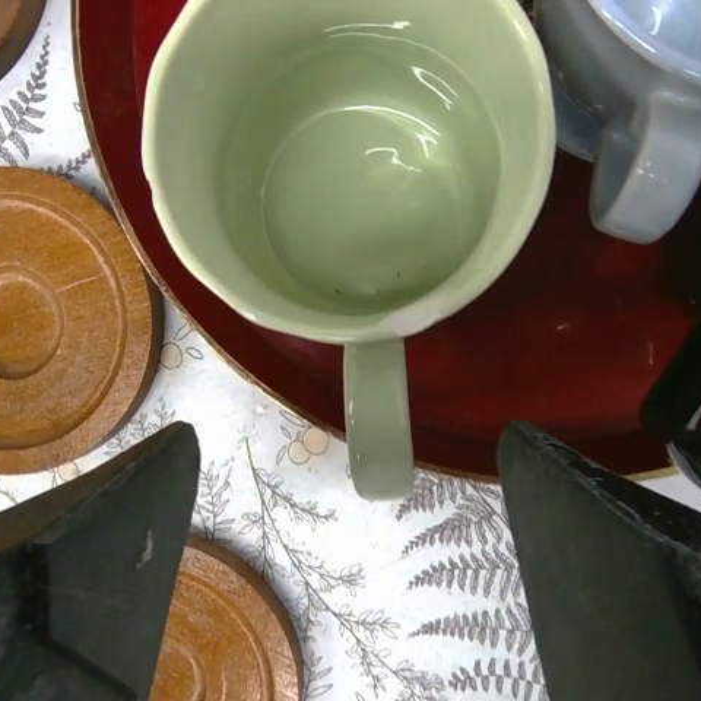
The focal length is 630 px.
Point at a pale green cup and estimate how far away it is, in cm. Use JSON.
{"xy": [351, 117], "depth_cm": 16.5}
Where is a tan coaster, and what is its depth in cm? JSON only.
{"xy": [10, 324], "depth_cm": 22.8}
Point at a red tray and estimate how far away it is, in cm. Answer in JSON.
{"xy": [548, 357], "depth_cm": 21.6}
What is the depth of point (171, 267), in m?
0.204
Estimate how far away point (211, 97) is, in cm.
14.5
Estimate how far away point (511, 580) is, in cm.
22.4
